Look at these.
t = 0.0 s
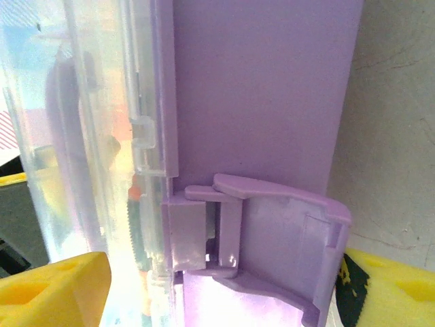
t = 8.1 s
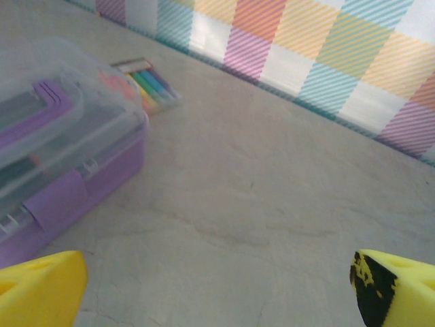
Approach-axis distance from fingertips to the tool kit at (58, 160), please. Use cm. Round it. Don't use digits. fourteen centimetres
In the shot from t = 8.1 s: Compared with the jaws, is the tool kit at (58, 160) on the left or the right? left
